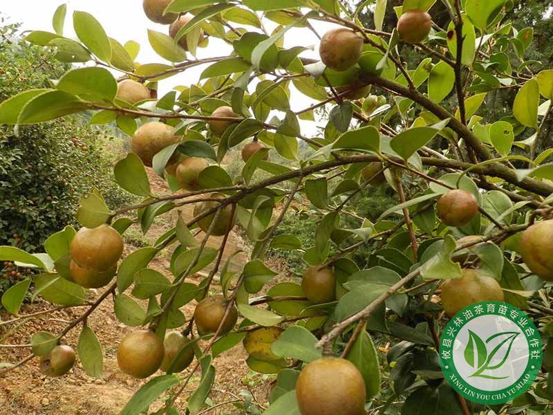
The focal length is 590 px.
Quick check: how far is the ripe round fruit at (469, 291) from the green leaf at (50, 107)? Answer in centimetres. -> About 28.1 centimetres.
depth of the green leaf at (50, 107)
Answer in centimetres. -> Roughly 36.3 centimetres.
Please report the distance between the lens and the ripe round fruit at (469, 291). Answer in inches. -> The camera is 14.1 inches from the ripe round fruit at (469, 291).
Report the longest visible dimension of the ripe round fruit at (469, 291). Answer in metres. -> Roughly 0.036 metres at its longest.
